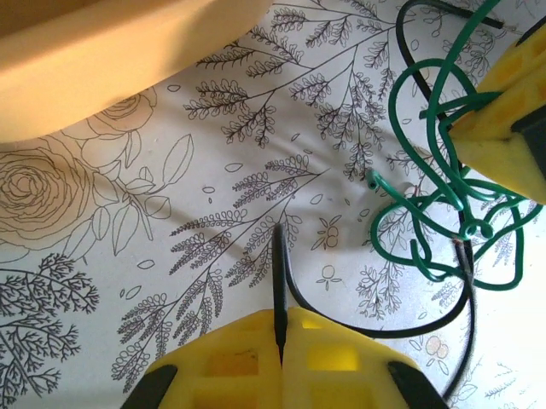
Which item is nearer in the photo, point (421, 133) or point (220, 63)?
point (220, 63)

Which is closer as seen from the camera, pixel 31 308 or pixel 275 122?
pixel 31 308

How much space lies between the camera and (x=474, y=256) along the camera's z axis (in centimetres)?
16.3

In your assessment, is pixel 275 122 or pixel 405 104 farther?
pixel 405 104

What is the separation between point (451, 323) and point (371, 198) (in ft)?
0.238

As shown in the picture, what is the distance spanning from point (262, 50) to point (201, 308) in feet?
0.345

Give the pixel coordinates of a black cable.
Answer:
[399,334]

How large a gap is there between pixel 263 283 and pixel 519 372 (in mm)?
144

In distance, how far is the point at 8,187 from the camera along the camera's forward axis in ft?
0.346

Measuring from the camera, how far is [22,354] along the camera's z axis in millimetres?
103

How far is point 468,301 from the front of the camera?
160mm

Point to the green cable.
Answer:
(444, 223)

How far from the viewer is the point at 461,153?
0.127 m

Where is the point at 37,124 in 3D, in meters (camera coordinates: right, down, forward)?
(-0.065, -0.022, 0.089)

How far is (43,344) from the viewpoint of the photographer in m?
0.105

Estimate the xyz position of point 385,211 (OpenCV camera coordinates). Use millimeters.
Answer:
(49, 3, 148)

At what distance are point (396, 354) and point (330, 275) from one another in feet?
0.237

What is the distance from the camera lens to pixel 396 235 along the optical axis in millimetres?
150

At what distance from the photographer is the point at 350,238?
14.3cm
